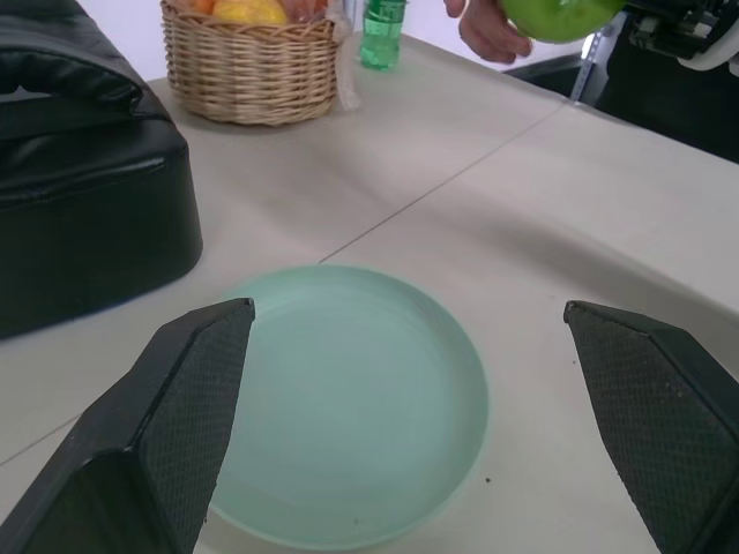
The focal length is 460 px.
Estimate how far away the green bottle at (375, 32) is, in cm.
70.3
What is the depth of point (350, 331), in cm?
31.6
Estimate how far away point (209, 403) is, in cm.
7.6
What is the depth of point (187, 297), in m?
0.334
